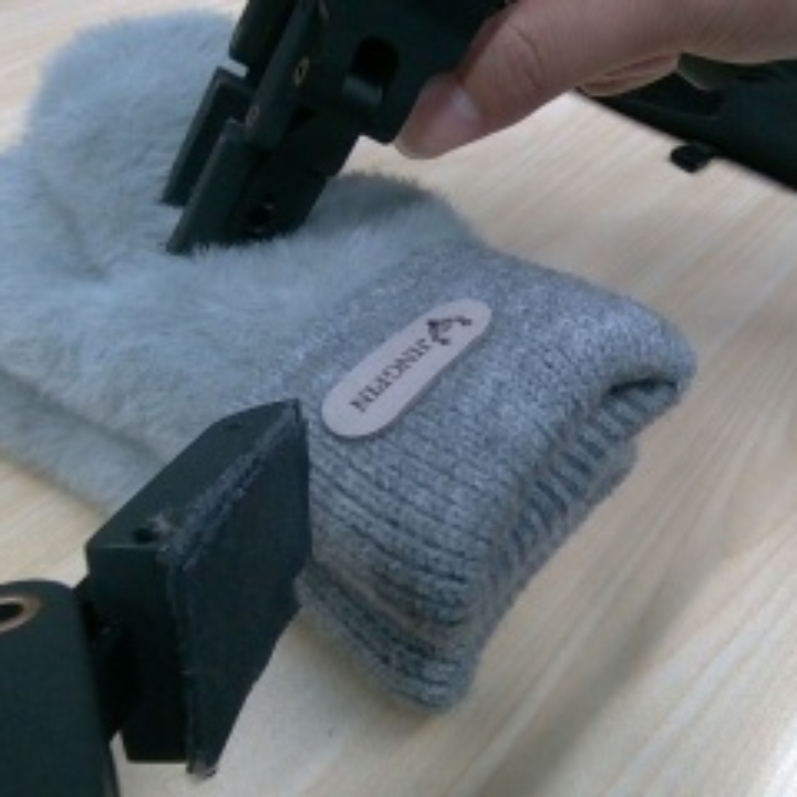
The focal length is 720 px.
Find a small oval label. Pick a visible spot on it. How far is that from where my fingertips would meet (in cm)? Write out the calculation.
Where the fingertips would meet: pixel (569, 446), depth ≈ 11.4 cm
Small oval label: pixel (370, 400), depth ≈ 12.3 cm
Ahead = object depth - fingertip depth = 12.3 - 11.4 = 0.9 cm
Right of the fingertips ≈ -3.3 cm
Down from the fingertips ≈ -0.7 cm
Distance = sqrt(ahead^2 + right^2 + down^2) = sqrt(0.9^2 + (-3.3)^2 + (-0.7)^2) = 3.5 cm
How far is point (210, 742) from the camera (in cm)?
6.9
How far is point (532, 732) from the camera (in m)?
0.15
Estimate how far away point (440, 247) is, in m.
0.16
